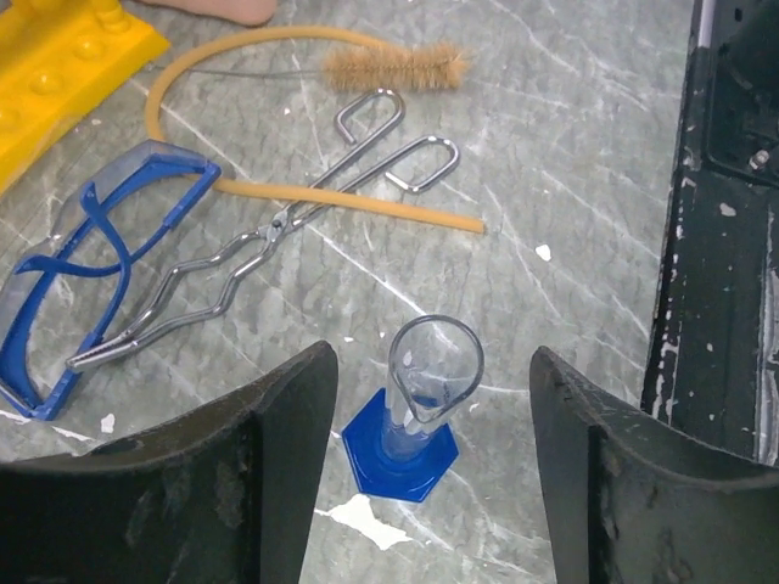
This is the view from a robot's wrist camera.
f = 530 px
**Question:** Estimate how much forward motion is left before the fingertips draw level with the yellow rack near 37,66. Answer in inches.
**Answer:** 8.0

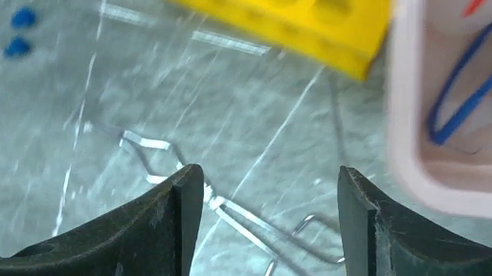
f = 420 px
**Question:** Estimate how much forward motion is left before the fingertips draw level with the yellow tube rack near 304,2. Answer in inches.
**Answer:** 5.5

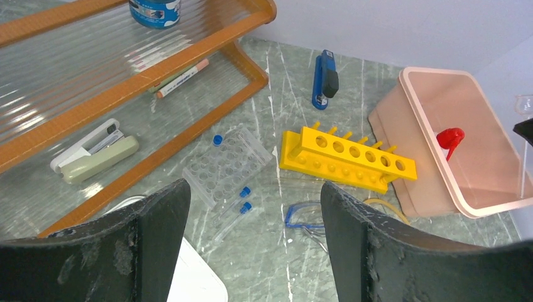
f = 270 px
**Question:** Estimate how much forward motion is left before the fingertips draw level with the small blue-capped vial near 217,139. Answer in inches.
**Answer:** 7.4

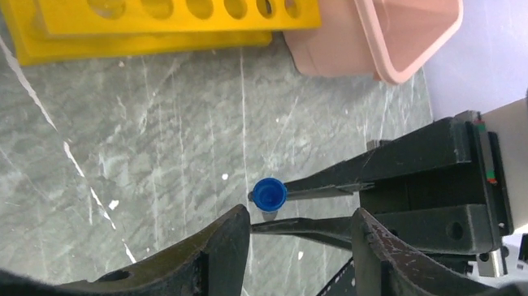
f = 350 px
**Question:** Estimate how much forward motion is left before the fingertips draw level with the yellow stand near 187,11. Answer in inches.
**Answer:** 6.3

